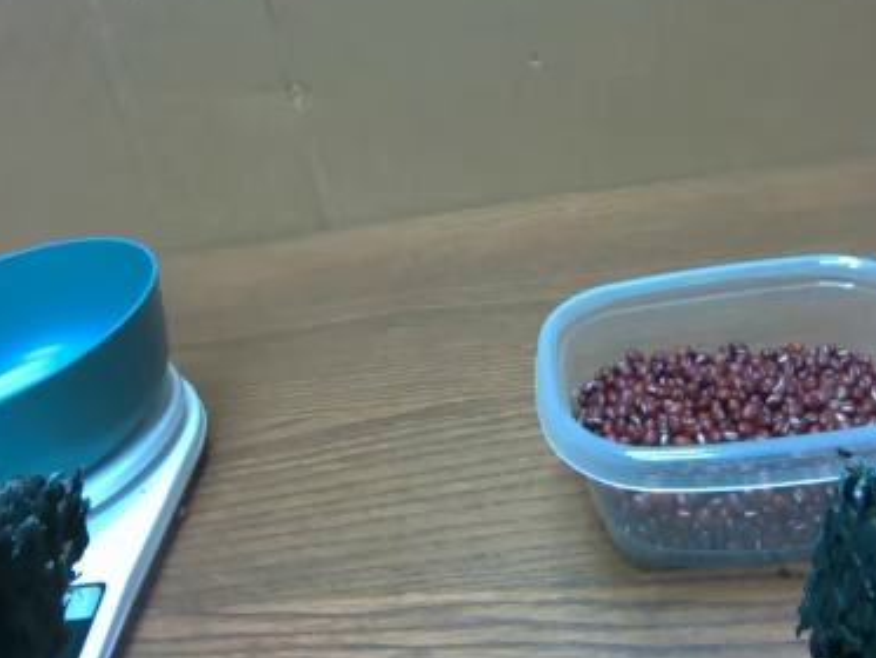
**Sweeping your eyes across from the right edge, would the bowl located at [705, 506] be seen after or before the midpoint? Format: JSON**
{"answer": "before"}

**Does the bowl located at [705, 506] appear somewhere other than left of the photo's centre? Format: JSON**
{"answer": "yes"}

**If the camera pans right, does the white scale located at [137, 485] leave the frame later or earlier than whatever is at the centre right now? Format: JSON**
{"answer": "earlier"}

